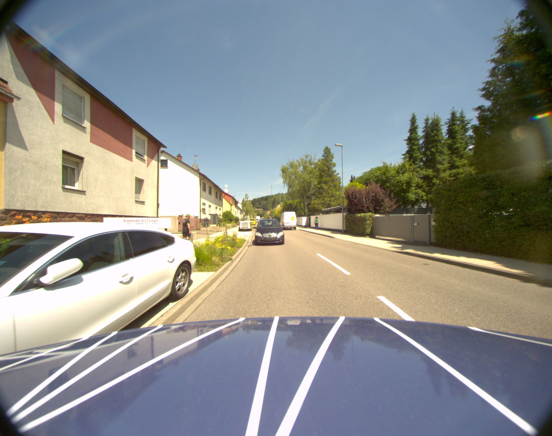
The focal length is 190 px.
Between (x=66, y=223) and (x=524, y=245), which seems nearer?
(x=524, y=245)

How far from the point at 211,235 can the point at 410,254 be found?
1723cm

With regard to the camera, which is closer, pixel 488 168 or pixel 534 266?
pixel 534 266

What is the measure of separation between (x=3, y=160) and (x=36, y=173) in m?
0.87

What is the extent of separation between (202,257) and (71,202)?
6454mm

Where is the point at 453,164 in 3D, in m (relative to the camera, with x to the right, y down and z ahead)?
(16.81, -5.33, 18.52)

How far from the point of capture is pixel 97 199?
903 cm

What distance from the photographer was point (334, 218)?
20.2 meters

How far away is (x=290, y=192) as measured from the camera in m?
37.8

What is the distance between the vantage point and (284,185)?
4047 centimetres

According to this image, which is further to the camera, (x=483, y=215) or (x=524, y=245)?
(x=483, y=215)

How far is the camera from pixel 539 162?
6251 millimetres

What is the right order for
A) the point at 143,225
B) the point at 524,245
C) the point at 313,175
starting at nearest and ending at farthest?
the point at 524,245, the point at 143,225, the point at 313,175

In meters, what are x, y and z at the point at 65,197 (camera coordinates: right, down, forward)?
(-8.25, -0.88, 7.54)

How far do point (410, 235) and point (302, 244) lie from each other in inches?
239

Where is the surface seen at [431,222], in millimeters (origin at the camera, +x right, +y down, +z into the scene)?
(7462, 124, 9373)

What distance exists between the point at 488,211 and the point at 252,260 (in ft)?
27.4

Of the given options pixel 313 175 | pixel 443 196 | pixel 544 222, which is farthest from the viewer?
pixel 313 175

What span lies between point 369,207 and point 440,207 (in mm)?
7484

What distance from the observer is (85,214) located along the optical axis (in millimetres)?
8407

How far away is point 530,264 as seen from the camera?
555cm

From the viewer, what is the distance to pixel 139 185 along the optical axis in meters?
12.5

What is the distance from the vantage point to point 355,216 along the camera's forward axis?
15.9m
